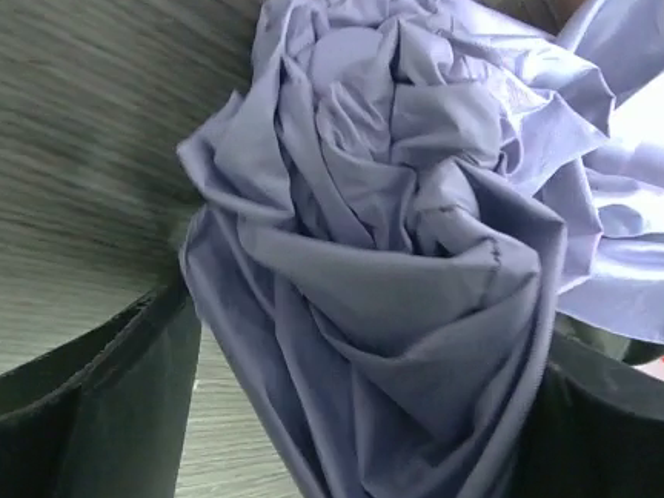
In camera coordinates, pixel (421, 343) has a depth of 9.8 cm.
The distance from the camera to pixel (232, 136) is 10.8 cm.
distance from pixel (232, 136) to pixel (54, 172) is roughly 3.4 cm
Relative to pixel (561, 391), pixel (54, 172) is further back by 2.9 cm.
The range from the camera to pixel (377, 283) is 9.9 cm.
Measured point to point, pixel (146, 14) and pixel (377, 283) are 6.2 cm apart.
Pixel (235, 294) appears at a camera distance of 11.6 cm.
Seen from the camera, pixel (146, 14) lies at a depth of 10.5 cm.
